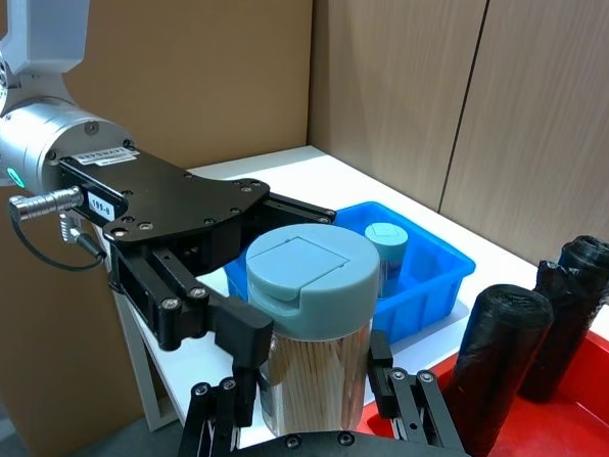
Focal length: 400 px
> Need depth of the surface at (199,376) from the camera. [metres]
Roughly 0.386 m from the viewpoint.
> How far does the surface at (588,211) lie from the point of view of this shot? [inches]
The depth is 19.6 in.
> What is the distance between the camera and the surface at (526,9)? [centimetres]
The depth is 49.4 cm.
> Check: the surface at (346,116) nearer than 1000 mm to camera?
Yes
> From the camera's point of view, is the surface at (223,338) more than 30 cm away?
No
